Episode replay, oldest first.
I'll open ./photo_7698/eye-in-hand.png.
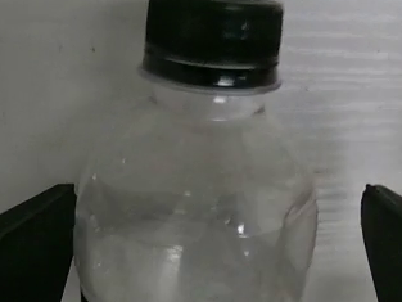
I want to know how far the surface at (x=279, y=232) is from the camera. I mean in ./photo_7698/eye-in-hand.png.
11.2 cm
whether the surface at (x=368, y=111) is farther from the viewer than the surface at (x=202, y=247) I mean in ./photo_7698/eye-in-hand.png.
yep
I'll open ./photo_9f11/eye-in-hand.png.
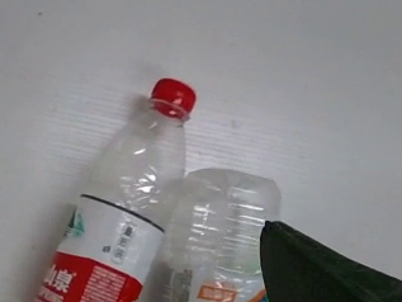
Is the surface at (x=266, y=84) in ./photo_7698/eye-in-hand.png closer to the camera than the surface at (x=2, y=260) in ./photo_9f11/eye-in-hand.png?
yep
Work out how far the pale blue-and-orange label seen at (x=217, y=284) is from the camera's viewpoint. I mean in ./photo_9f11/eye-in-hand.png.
32.1 cm
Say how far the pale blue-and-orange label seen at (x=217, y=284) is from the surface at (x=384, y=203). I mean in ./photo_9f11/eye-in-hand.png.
20.3 cm
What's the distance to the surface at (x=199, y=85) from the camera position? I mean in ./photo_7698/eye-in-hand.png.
11.3 cm
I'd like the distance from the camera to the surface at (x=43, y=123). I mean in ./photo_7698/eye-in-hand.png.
14.9 cm
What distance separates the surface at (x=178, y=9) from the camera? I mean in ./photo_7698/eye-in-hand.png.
10.9 cm
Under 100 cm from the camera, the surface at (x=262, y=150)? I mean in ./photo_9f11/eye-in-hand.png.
yep
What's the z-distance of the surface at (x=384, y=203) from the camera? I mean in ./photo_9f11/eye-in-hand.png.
45.5 cm
